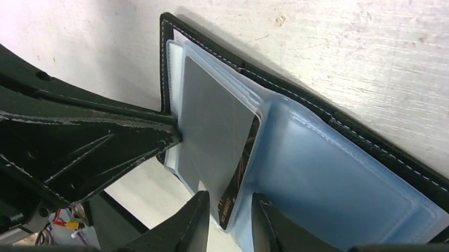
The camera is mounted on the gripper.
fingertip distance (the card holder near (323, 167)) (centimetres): 6
